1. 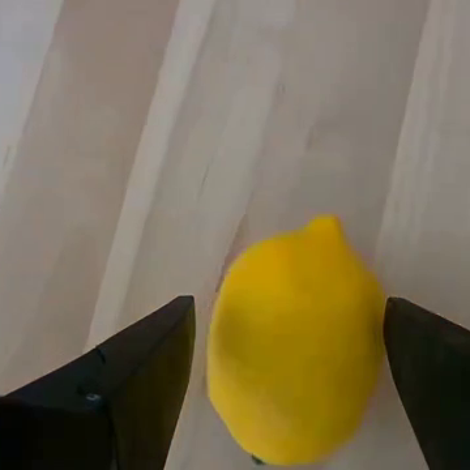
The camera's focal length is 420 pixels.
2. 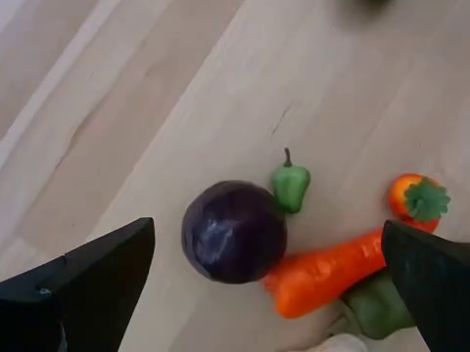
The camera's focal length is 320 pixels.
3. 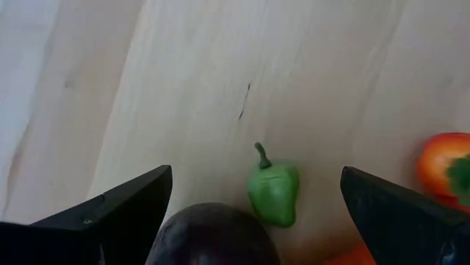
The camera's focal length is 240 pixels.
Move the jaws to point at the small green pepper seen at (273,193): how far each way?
right by 0.008 m and down by 0.011 m
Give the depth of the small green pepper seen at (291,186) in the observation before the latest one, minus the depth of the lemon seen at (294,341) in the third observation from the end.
0.112 m
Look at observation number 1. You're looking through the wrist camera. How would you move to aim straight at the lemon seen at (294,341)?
left by 0.000 m and down by 0.007 m
